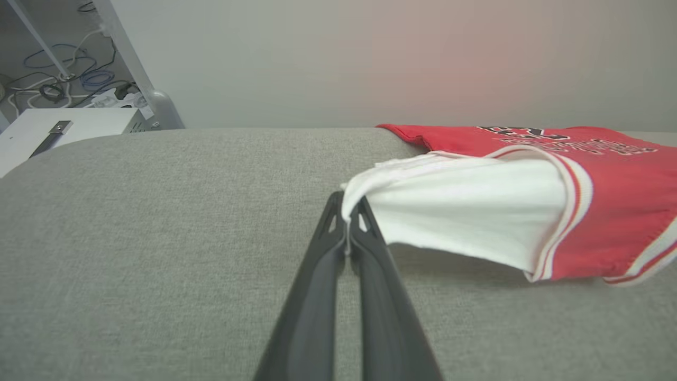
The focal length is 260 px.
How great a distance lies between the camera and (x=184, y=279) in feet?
0.54

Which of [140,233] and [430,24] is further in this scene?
[430,24]

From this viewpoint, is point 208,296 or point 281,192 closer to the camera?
point 208,296

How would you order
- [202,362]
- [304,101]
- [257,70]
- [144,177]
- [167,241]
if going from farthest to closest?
[304,101]
[257,70]
[144,177]
[167,241]
[202,362]

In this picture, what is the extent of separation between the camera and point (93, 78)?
90.4cm

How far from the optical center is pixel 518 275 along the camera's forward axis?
0.18 m

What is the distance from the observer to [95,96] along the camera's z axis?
0.83 metres

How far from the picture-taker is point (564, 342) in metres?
0.15

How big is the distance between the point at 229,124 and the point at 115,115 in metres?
0.27

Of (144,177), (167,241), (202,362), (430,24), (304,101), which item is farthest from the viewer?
(304,101)

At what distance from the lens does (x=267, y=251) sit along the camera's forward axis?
0.18 meters

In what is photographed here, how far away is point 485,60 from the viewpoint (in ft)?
1.37

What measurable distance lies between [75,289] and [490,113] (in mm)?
615

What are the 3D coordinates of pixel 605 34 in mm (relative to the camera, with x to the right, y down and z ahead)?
(422, -232, 377)

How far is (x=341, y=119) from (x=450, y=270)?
38.8 cm

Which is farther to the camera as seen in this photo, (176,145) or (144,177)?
(176,145)

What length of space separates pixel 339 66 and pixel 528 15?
0.948ft

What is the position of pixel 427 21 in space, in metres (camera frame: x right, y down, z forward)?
(0.132, -0.235, 0.373)

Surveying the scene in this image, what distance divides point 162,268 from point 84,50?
1412 millimetres

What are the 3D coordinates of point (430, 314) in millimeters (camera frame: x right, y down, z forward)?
(59, 84, 161)

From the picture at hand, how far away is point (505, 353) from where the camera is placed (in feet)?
0.49

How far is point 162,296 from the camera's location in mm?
156

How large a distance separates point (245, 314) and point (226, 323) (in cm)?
1.1
